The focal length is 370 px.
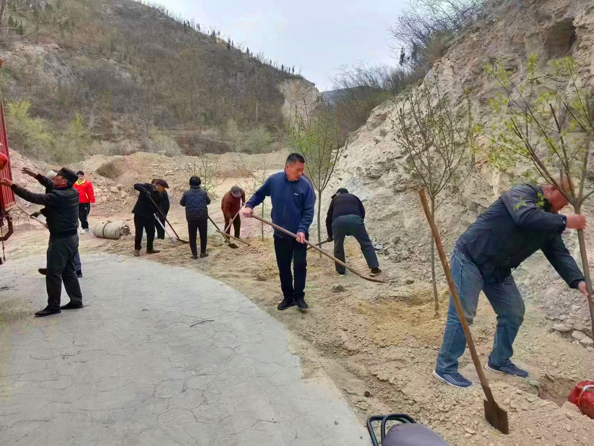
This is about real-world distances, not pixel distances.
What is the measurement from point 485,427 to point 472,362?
986mm

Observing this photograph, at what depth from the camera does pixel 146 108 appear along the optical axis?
105 feet

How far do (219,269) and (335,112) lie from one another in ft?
38.0

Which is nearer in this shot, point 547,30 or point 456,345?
point 456,345

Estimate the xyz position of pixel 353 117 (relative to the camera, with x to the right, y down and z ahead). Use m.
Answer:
(2.33, -4.36, 15.34)

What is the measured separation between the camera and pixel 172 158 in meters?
23.1

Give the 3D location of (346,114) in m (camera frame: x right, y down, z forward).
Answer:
(2.08, -4.58, 15.62)

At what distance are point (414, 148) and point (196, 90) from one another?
3751 cm

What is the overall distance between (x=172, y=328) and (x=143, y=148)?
26.9 meters

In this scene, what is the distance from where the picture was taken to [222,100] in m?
38.4

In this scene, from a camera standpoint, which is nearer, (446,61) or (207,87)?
(446,61)

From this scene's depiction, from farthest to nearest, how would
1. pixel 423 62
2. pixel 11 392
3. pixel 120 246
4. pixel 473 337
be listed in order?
pixel 423 62 → pixel 120 246 → pixel 473 337 → pixel 11 392

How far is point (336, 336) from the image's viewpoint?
3.75m

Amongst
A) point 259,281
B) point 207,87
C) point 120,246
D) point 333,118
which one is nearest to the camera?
point 259,281

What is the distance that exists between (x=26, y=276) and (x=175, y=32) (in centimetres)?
4767

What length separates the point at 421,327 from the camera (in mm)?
3979

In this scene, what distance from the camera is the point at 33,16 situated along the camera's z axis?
33875mm

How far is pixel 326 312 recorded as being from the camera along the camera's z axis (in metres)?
4.36

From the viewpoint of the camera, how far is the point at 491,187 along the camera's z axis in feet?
20.5

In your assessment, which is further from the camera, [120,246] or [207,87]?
[207,87]

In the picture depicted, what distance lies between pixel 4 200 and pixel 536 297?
20.5 feet

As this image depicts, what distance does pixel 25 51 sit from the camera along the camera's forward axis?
94.9 ft

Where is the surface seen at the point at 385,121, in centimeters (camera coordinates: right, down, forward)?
(263, -303, 1102)
